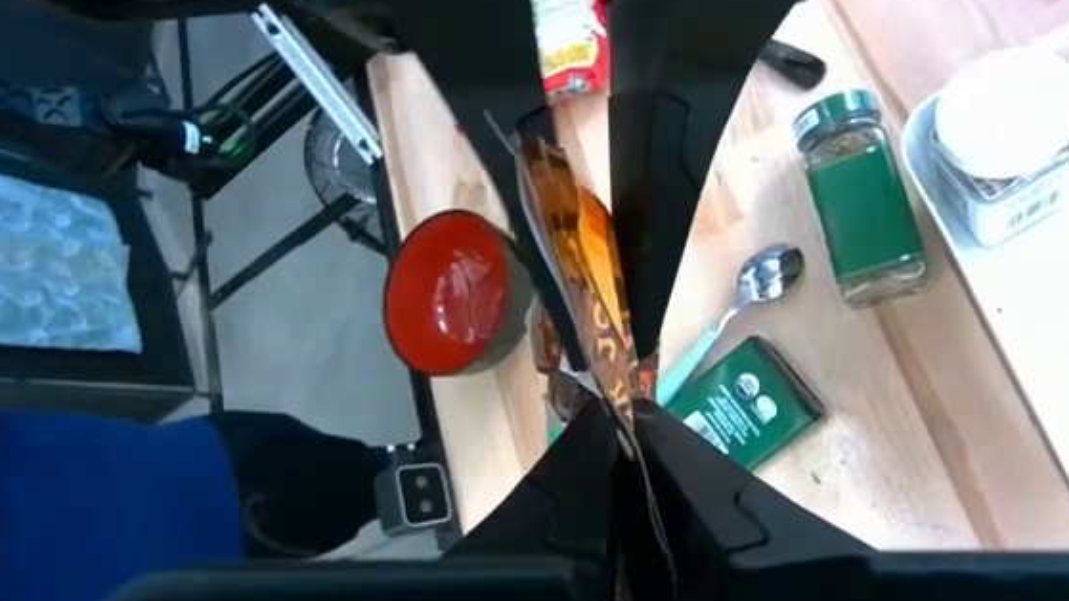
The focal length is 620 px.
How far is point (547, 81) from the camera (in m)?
0.444
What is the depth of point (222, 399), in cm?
215.4
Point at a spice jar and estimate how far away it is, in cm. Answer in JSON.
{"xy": [859, 215], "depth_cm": 30.9}
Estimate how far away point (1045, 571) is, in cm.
3.5
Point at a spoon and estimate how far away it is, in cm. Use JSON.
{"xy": [767, 274], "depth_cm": 36.2}
